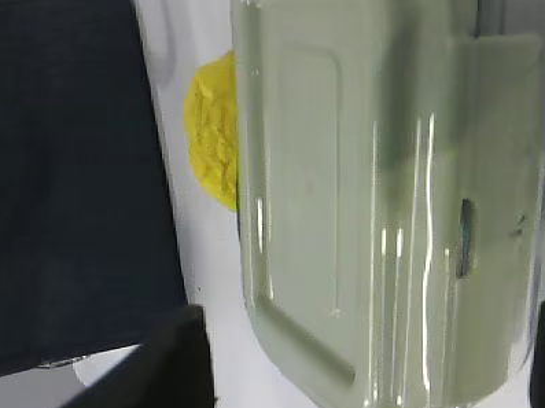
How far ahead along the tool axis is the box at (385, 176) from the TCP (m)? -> roughly 0.040 meters
